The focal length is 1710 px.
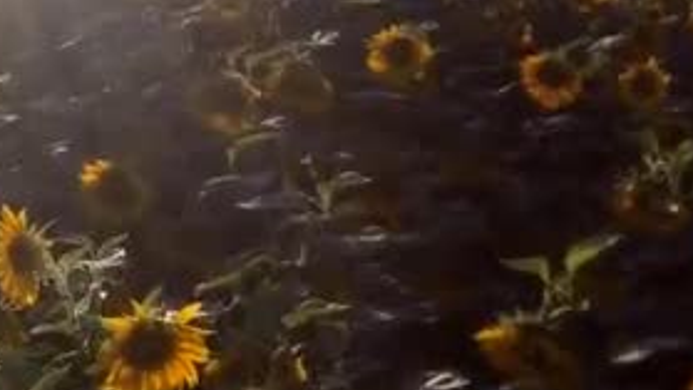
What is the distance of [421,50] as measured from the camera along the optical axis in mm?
6040

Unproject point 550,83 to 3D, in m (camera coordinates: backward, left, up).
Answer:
(-6.18, -0.73, 0.40)

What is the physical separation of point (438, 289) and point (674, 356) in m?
0.74

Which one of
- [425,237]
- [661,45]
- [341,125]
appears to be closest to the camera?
[425,237]

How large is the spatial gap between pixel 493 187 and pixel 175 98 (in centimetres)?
117

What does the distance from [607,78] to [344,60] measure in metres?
1.12

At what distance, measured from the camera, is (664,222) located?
4.85m

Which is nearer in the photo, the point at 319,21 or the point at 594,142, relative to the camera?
the point at 594,142

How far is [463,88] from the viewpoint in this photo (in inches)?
288

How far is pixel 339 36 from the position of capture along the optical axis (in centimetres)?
736

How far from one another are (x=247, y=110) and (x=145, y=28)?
1.77m

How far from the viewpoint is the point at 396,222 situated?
506 centimetres

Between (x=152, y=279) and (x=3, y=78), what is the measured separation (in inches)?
55.8

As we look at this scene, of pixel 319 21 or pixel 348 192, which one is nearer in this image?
pixel 348 192

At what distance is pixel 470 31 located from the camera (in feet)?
27.0

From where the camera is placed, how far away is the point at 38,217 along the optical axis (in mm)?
4928

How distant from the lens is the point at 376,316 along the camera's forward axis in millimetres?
4057

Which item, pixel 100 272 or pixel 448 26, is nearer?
pixel 100 272

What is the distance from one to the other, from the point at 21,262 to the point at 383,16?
4877 mm

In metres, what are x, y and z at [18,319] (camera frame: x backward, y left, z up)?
(-3.55, 0.68, -0.26)

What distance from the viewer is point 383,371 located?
3.98m

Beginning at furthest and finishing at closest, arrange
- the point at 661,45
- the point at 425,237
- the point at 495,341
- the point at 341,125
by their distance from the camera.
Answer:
the point at 661,45
the point at 341,125
the point at 425,237
the point at 495,341

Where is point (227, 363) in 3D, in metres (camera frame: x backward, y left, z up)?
(-3.14, 0.22, -0.31)
